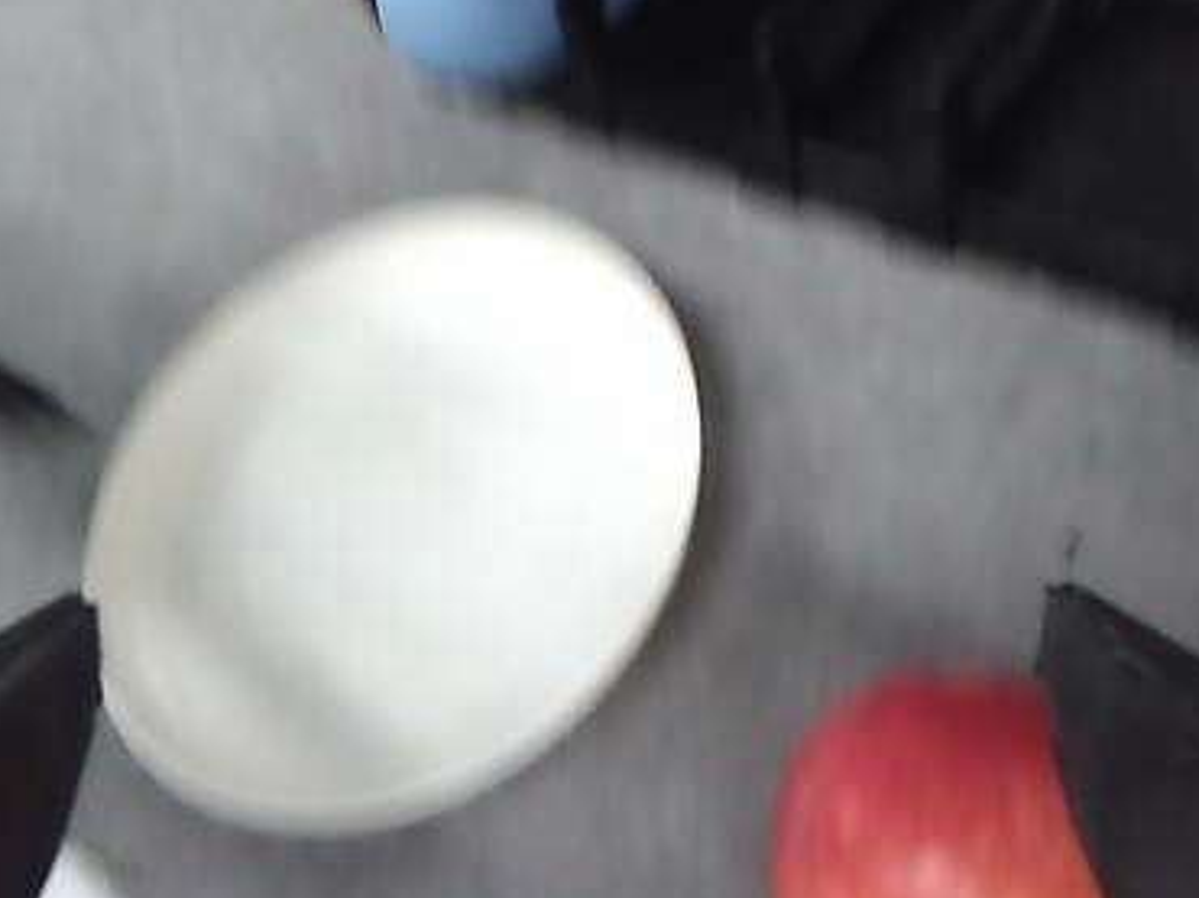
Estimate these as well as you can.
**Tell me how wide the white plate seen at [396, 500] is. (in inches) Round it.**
8 in

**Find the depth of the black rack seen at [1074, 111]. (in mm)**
449 mm

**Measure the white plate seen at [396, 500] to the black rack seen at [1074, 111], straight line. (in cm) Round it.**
24 cm

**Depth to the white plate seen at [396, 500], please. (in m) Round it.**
0.46 m

